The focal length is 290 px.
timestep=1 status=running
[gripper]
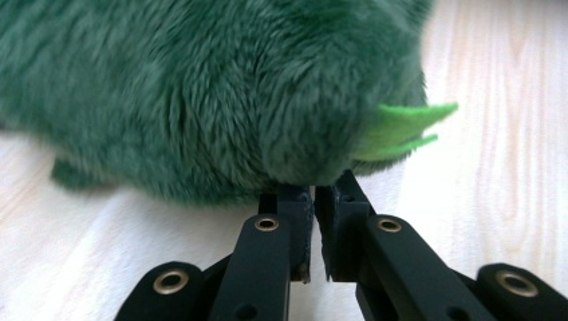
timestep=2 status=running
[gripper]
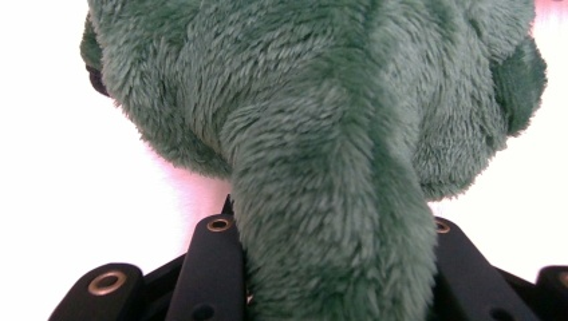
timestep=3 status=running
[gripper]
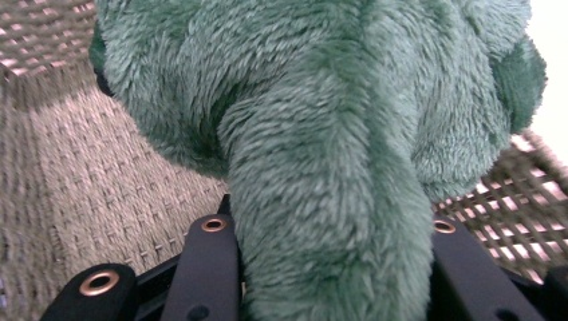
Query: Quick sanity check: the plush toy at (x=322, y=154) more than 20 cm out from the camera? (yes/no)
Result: no
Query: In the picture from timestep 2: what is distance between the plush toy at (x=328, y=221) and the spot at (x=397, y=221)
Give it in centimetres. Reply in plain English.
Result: My estimate is 1.5 cm.
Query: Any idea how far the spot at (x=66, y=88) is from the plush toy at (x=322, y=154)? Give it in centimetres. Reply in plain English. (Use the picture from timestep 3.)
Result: Looks like 28.1 cm.
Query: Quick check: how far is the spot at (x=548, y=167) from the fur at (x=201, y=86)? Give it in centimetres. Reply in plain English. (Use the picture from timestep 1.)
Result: Looks like 16.7 cm.
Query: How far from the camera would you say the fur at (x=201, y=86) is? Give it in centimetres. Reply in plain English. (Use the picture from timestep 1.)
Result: Its depth is about 7.4 cm.
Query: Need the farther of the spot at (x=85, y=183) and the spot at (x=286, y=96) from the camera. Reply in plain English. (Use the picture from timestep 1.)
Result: My answer is the spot at (x=85, y=183).
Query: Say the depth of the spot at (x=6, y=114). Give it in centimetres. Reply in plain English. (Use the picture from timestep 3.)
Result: It's about 22.3 cm away.
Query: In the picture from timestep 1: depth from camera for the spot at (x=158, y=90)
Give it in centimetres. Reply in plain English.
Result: It's about 7.6 cm away.
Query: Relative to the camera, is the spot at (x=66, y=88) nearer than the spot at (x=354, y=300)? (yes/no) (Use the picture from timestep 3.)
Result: no
